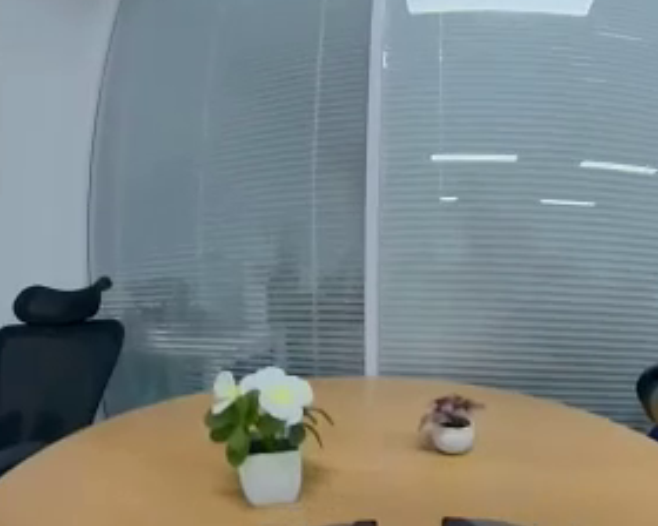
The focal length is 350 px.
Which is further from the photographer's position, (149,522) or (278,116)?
(278,116)

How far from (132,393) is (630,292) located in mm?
1639

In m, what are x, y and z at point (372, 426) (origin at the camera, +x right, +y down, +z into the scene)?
(0.066, 0.272, 0.548)

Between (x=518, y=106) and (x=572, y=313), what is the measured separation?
0.557 m

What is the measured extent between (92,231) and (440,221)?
124.6cm

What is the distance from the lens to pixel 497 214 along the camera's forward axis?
2.739ft

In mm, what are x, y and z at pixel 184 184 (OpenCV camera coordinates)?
(-460, -258, 1162)

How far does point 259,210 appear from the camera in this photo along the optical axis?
3.490 feet

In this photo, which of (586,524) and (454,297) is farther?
(454,297)

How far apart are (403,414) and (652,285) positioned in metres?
0.735

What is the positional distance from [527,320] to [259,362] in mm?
770

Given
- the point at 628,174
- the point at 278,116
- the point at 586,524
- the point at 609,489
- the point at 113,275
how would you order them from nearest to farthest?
1. the point at 586,524
2. the point at 609,489
3. the point at 628,174
4. the point at 278,116
5. the point at 113,275

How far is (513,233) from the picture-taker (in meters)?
0.817

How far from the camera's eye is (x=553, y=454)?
388 millimetres

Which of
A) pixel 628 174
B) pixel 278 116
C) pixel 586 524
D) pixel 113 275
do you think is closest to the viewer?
pixel 586 524

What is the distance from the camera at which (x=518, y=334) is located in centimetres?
79.3

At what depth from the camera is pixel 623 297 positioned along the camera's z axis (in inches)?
27.72

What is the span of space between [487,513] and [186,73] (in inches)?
56.81

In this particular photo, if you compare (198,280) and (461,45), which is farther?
(198,280)

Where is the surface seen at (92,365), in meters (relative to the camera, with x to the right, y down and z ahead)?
(-0.653, 0.242, 0.890)

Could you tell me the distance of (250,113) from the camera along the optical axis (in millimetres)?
1096

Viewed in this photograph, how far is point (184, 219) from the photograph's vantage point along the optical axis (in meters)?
1.155

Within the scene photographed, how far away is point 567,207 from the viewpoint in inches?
30.48
